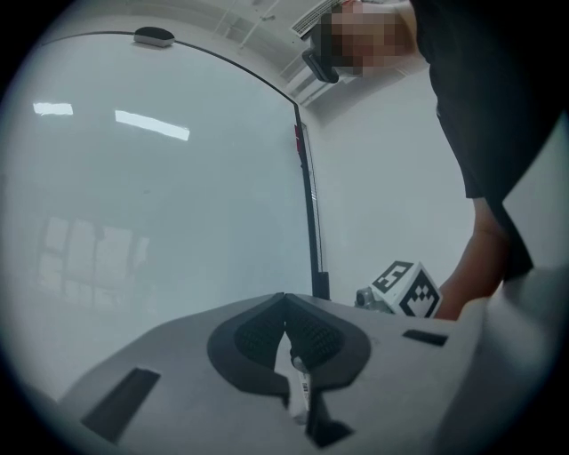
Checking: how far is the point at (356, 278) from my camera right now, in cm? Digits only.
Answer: 79.0
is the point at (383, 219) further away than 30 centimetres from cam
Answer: yes
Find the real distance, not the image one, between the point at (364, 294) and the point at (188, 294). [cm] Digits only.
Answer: 45.4
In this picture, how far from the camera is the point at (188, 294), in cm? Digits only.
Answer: 33.5
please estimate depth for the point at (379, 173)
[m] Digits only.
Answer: 0.795
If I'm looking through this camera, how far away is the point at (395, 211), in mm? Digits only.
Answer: 692
